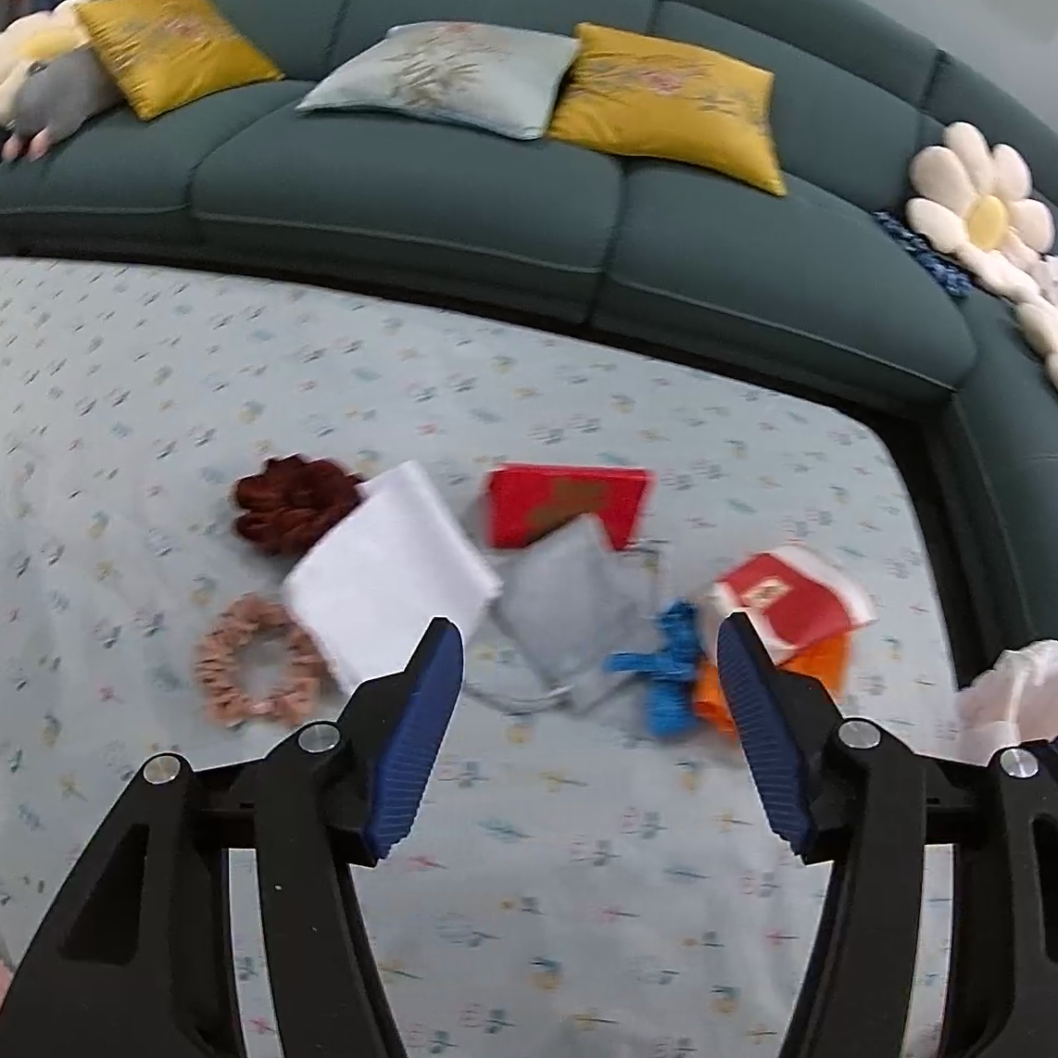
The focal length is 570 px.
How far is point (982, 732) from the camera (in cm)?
31.1
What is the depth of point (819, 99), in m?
1.038
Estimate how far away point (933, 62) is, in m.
0.978
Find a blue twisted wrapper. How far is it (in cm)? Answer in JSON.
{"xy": [669, 676], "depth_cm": 29.3}
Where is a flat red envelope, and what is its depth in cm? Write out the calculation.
Position in the image: (567, 505)
Edges: (484, 506), (643, 506)
Apparent span = 643 - 484 = 159 px
True span: about 9.5 cm
Distance = focal length * true span / apparent span = 570 * 9.5 / 159 = 34.1 cm
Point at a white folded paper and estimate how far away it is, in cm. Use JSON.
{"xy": [391, 584], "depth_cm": 28.6}
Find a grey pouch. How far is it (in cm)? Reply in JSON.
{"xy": [572, 616], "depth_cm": 31.7}
